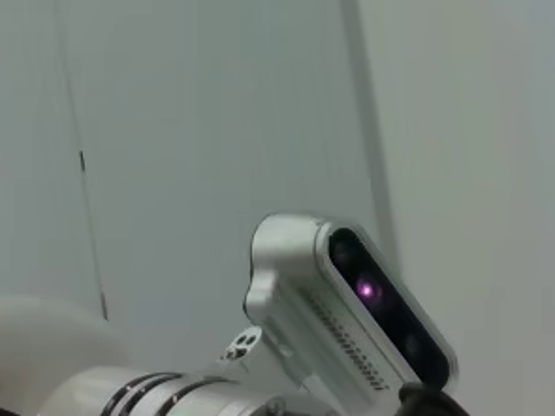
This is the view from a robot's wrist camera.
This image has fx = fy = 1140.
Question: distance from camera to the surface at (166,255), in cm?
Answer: 141.3

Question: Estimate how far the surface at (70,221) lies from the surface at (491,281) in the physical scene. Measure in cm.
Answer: 53.8

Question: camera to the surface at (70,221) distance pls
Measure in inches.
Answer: 55.4

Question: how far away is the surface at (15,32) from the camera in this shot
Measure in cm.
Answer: 141.0

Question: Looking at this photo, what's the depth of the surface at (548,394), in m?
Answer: 1.081

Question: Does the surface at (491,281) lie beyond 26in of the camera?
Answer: Yes

